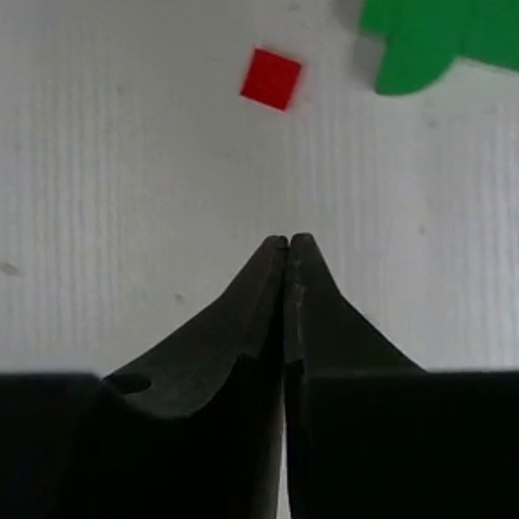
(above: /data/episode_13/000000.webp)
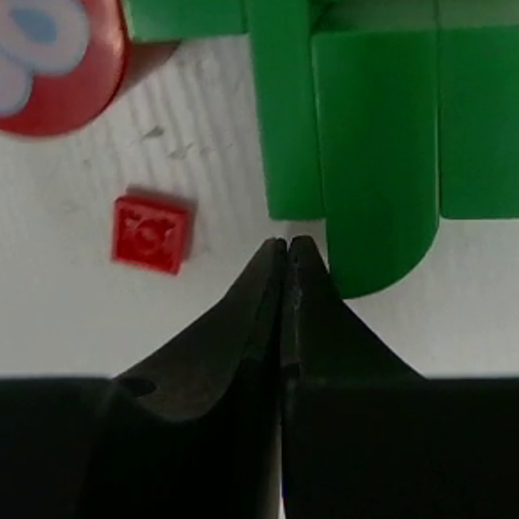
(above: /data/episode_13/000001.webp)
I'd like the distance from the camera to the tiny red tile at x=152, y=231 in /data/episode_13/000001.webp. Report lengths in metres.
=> The camera is 0.156 m from the tiny red tile at x=152, y=231 in /data/episode_13/000001.webp.
